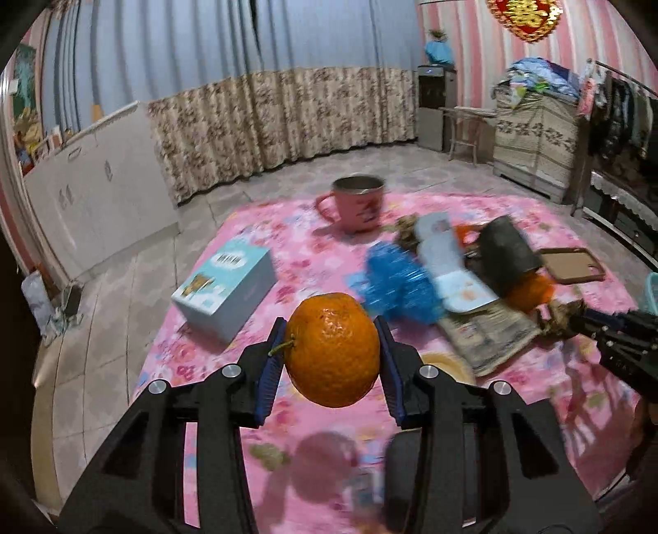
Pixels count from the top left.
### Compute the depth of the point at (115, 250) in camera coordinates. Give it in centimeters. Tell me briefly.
The point at (115, 250) is at a depth of 124cm.

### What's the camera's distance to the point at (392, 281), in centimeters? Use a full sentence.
The camera's distance to the point at (392, 281) comes out to 24cm.

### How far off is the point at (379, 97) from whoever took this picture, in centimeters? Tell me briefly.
From the lens, the point at (379, 97) is about 229cm away.

